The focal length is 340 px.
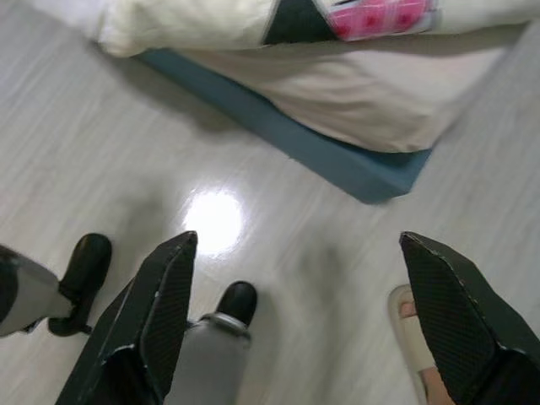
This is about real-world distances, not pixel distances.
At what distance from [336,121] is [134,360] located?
1.317ft

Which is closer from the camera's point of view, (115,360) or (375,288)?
(115,360)

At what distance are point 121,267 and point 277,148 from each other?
383mm

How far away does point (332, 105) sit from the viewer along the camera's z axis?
0.393 metres

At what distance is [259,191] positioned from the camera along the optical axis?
2.254 ft

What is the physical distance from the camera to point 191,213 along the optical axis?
67.2 centimetres

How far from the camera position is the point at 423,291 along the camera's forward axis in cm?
9.8

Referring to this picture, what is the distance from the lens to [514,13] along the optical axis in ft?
0.939

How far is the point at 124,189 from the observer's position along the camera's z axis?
26.43 inches

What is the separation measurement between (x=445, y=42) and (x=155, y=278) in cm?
34.3

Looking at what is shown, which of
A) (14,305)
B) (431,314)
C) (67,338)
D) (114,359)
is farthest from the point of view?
(67,338)

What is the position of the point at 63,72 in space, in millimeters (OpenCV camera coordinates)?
(-422, -258, 697)

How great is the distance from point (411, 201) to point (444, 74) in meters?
0.423

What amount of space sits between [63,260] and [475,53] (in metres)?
0.720

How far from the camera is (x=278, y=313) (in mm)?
659

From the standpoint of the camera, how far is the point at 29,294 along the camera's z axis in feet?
1.387

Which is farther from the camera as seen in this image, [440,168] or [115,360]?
[440,168]

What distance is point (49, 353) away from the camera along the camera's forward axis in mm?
615

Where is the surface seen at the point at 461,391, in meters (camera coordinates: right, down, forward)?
(0.044, 0.044, 0.077)

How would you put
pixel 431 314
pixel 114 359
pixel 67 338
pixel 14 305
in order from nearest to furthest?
pixel 114 359
pixel 431 314
pixel 14 305
pixel 67 338

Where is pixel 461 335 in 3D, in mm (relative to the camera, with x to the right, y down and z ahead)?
(44, 31, 78)

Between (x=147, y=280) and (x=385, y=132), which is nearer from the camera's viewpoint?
(x=147, y=280)

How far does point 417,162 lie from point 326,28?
0.301 meters
